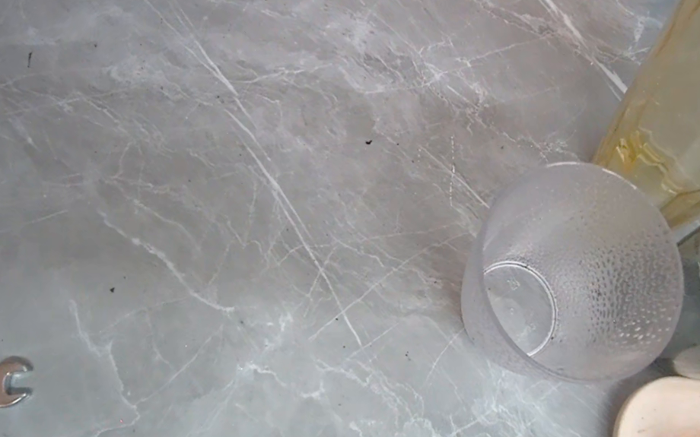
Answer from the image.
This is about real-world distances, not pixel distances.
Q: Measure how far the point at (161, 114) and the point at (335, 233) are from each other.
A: about 0.114m
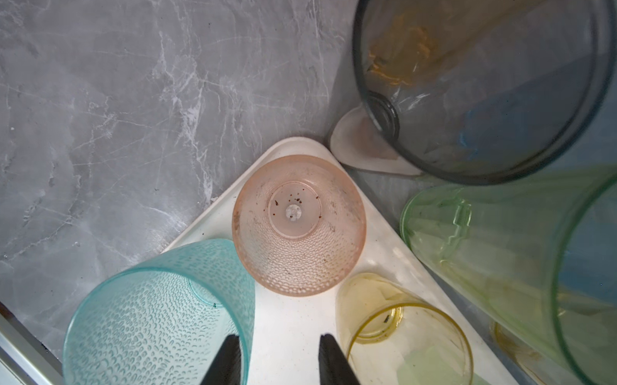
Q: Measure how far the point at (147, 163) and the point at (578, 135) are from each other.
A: about 0.253m
